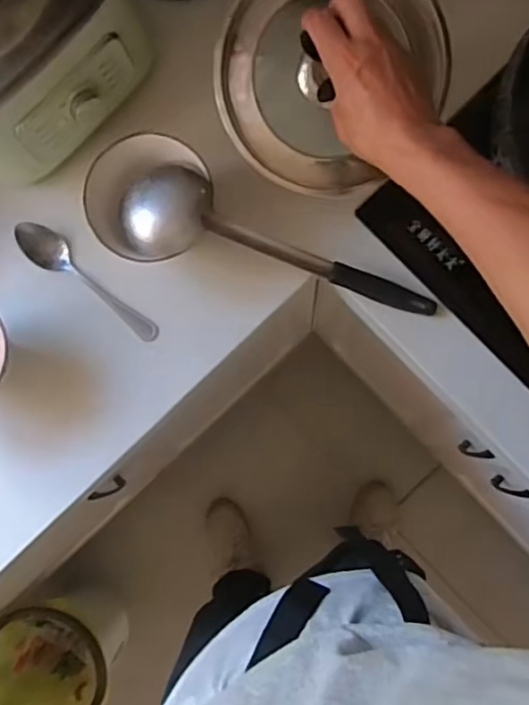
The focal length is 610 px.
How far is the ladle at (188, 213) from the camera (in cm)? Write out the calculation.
Edge pixels: (126, 240), (435, 302)
True span ≈ 30.8 cm
Span in the image = √((435 - 126)² + (302 - 240)²) = 315 px
Distance = focal length × true span / span in the image = 610 × 30.8 / 315 = 59.6 cm
